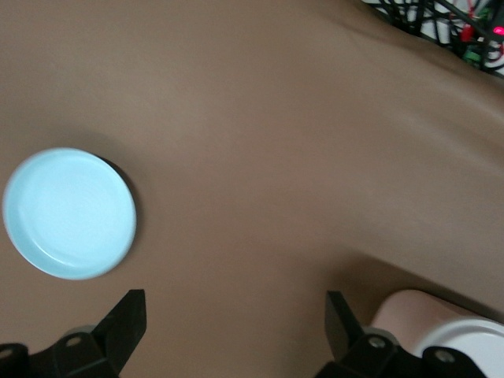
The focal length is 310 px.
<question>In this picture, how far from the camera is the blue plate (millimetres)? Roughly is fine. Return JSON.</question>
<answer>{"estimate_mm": 441}</answer>
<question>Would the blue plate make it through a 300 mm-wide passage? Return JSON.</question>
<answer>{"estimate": true}</answer>
